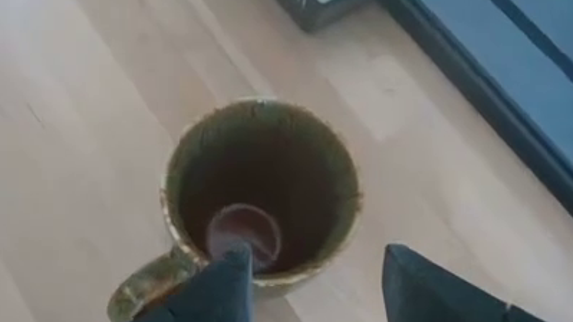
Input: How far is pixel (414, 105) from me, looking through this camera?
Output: 41 cm
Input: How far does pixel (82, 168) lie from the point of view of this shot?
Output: 33 cm
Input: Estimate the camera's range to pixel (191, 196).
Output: 26 cm
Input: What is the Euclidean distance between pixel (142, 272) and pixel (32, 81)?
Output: 22 cm
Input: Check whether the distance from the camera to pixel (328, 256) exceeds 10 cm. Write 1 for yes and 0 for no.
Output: 1
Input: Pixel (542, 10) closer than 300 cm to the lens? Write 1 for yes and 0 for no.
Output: 1
